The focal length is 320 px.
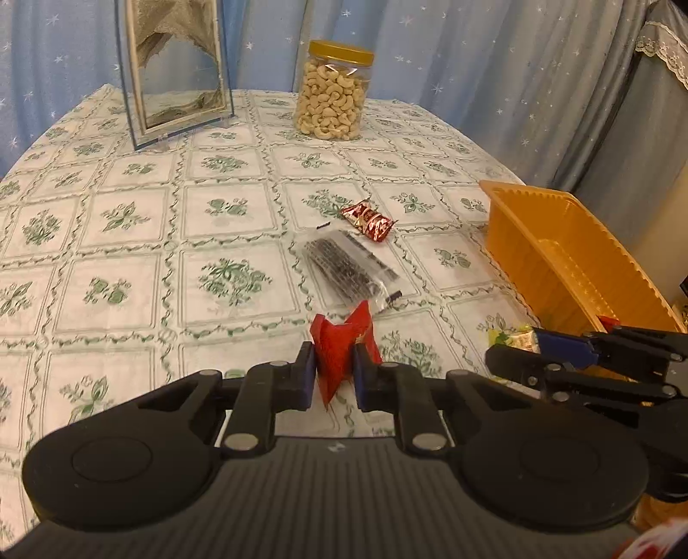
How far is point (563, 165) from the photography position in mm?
1058

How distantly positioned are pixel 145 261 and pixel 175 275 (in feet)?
0.10

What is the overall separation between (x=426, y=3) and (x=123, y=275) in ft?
2.63

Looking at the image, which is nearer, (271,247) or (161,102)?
(271,247)

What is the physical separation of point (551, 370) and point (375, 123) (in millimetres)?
516

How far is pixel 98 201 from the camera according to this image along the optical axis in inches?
9.83

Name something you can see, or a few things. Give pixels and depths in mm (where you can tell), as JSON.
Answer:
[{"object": "shiny red-wrapped sweet", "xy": [368, 217], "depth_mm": 292}, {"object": "tablecloth", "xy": [129, 258], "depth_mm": 216}, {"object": "orange tray", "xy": [559, 254]}, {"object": "red candy packet", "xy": [342, 346], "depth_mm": 137}]

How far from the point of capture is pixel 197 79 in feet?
1.13

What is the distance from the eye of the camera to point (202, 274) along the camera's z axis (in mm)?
223

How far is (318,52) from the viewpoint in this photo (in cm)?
35.3

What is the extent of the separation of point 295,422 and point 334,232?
14.9cm

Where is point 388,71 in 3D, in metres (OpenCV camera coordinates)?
(0.128, -0.489, 0.666)

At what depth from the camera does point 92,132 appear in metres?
0.34

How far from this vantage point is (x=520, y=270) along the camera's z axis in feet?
0.88

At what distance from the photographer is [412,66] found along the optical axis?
2.158ft

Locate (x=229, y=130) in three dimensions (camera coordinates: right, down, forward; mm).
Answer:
(-146, -195, 396)

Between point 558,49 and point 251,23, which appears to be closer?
point 251,23

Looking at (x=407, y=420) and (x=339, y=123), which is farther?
(x=339, y=123)
